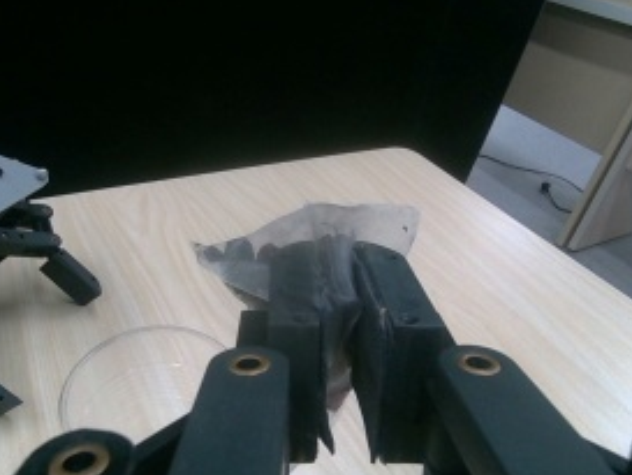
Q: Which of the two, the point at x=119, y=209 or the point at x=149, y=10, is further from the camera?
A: the point at x=149, y=10
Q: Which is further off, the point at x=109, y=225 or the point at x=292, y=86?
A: the point at x=292, y=86
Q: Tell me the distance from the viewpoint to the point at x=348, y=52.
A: 101.2 cm
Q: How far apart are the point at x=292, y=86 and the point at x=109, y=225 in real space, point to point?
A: 64.8 cm
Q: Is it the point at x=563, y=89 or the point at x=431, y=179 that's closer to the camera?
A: the point at x=431, y=179
